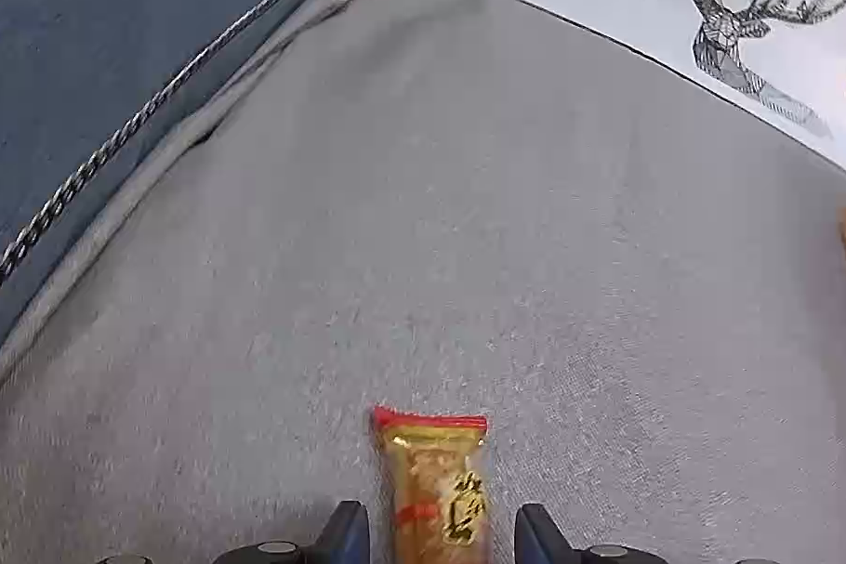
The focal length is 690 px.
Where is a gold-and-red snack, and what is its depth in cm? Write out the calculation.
Pixel: (441, 509)
Edges: (393, 532), (488, 522)
Size in the image = √((488 - 393)² + (532 - 522)²) = 96 px
Physical size ≈ 2.3 cm
Depth = focal length · physical size / size in the image = 690 · 2.3 / 96 = 16.5 cm
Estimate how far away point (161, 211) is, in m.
0.210
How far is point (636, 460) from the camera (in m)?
0.218
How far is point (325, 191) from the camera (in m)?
0.246
